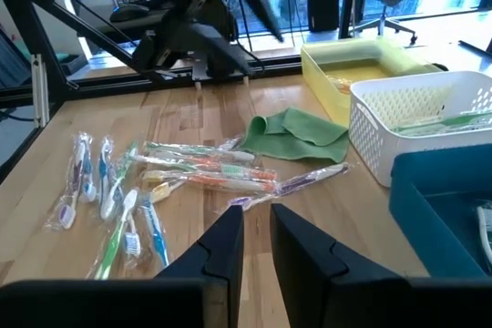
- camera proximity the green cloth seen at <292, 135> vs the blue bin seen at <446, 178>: The blue bin.
